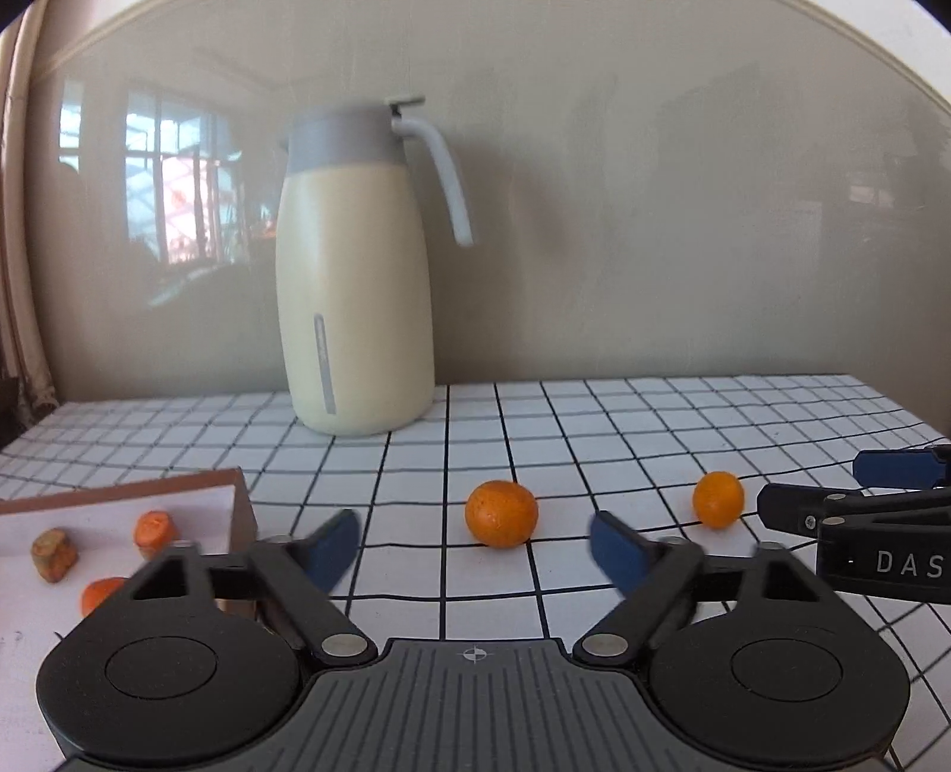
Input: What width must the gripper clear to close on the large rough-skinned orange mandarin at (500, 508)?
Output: 0.039 metres
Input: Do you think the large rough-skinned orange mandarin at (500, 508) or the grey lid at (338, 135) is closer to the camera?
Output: the large rough-skinned orange mandarin
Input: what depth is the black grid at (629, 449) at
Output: 0.327 metres
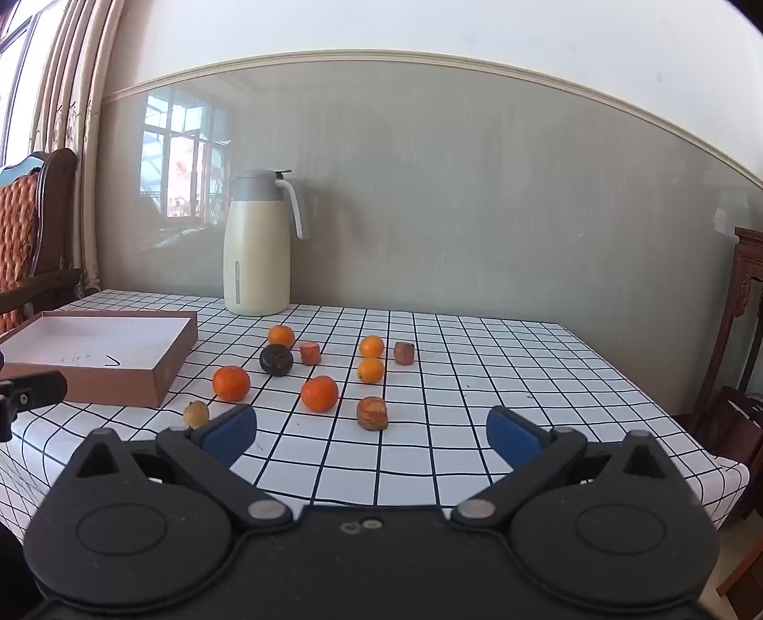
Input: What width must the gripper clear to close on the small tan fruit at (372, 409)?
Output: 0.029 metres
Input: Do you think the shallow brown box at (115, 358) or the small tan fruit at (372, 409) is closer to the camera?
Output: the small tan fruit
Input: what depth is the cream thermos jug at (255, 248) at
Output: 0.604 metres
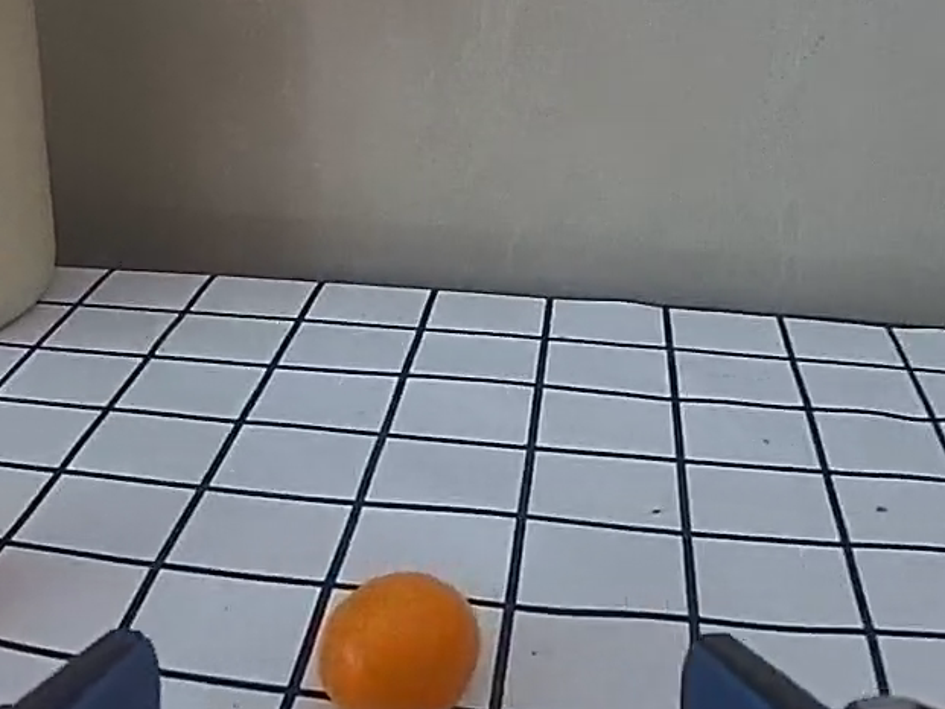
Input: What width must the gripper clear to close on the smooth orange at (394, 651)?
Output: 0.034 metres
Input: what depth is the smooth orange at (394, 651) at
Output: 0.231 metres
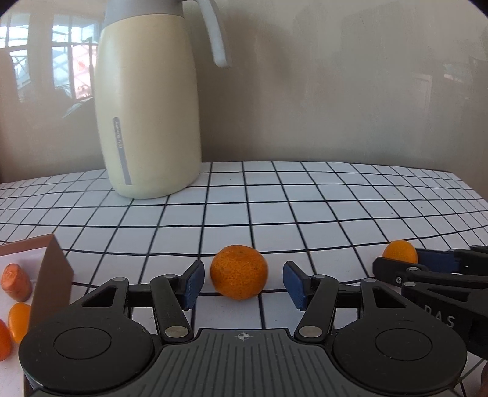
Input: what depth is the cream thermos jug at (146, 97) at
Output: 0.199 metres
